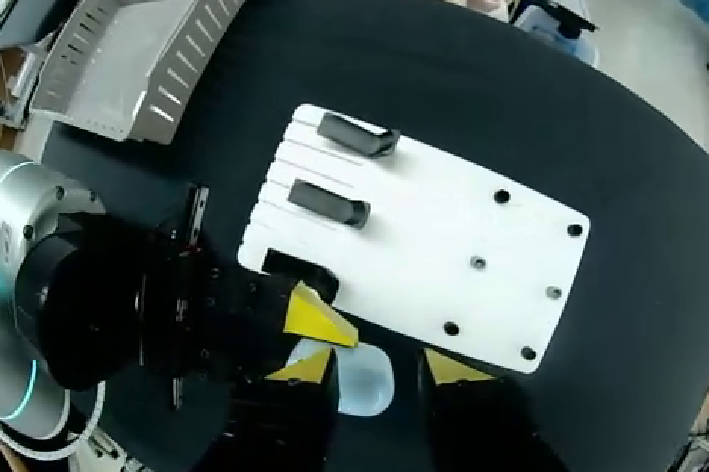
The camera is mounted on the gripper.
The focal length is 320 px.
Set the gripper width for the white board seen at (411, 276): how wide is it? Reply in plain English.
16 cm or so.
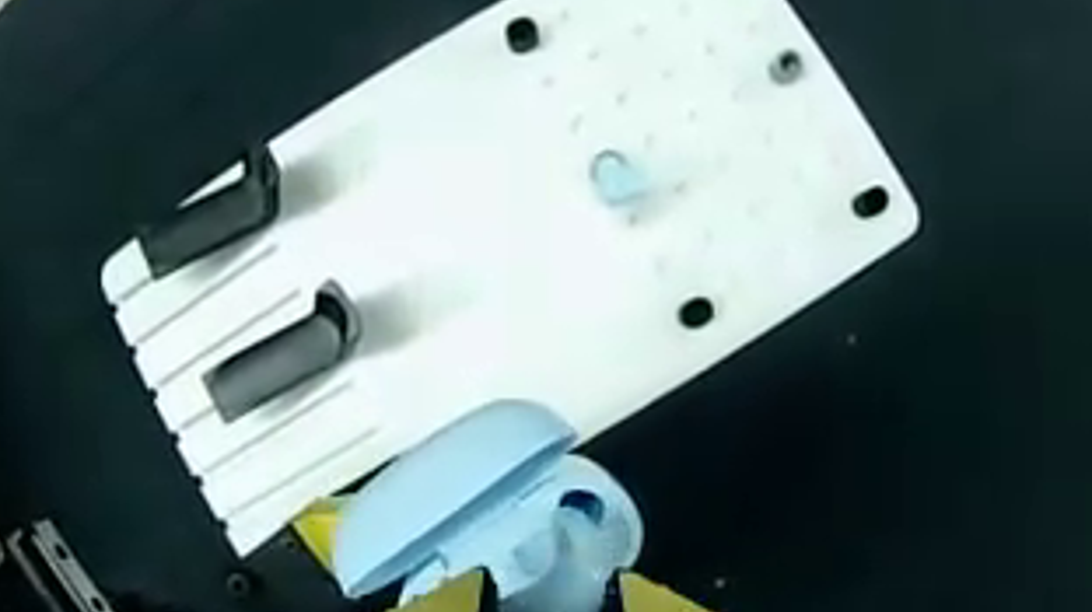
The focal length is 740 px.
Set the gripper width for the white perforated board seen at (442, 197): how wide is it? Reply in plain English.
16 cm or so.
